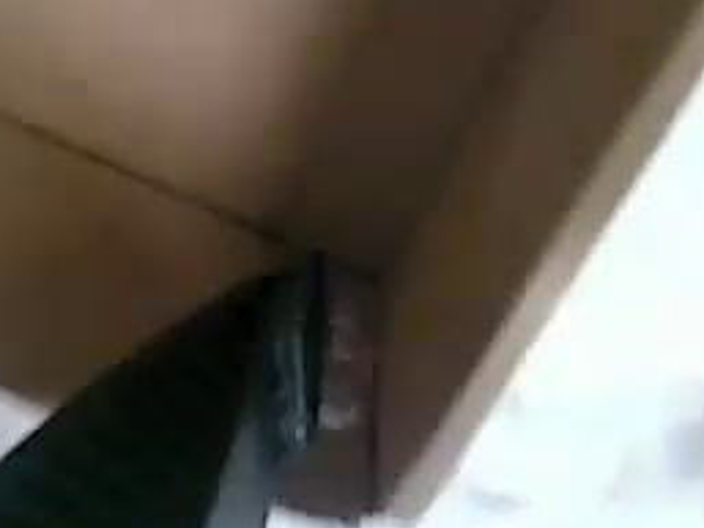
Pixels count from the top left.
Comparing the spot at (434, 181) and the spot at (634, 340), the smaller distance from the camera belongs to the spot at (434, 181).
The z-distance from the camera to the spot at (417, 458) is thirteen centimetres.
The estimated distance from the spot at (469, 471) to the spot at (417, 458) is seven centimetres.
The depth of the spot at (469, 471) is twenty centimetres.
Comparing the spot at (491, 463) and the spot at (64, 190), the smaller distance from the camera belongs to the spot at (64, 190).
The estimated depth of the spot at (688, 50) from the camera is ten centimetres.
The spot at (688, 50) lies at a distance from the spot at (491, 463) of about eleven centimetres.
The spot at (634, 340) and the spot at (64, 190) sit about nine centimetres from each other.
